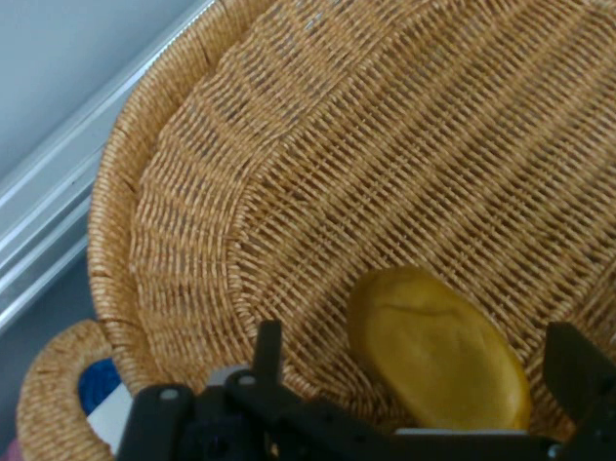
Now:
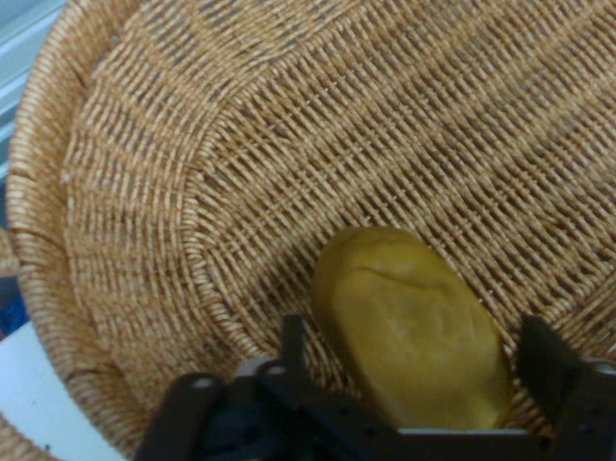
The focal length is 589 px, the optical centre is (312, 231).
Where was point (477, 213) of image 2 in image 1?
[478, 239]
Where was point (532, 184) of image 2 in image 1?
[521, 206]
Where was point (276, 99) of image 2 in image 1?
[290, 169]
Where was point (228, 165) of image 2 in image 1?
[259, 231]
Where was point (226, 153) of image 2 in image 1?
[256, 222]
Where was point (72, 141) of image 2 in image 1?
[133, 238]
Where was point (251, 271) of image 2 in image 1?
[294, 319]
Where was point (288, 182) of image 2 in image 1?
[312, 238]
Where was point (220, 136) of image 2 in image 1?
[248, 208]
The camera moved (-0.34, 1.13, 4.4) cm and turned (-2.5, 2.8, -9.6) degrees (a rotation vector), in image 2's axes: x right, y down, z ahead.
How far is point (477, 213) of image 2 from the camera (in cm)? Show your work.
Same point in image 1: (478, 239)
Lens distortion: small
With the camera's turn undone = (478, 239) rotated by (2.5, -2.8, 9.6) degrees = (446, 238)
Parallax in x = 446 - 477 = -31 px
Pixels from centre = 446 - 312 = 134 px
Depth = (focal length * move right - pixels from centre * move ahead) / parallax = (589 * (-0.34) - 134 * 4.4) / (-31) = (-200.26 - 589.6) / (-31) = -789.86 / (-31) = 25.5 cm
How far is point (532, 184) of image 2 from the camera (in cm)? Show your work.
Same point in image 1: (521, 206)
Lens distortion: small
With the camera's turn undone = (521, 206) rotated by (2.5, -2.8, 9.6) degrees = (493, 213)
Parallax in x = 493 - 532 = -39 px
Pixels from centre = 493 - 312 = 181 px
Depth = (focal length * move right - pixels from centre * move ahead) / parallax = (589 * (-0.34) - 181 * 4.4) / (-39) = (-200.26 - 796.4) / (-39) = -996.66 / (-39) = 25.6 cm
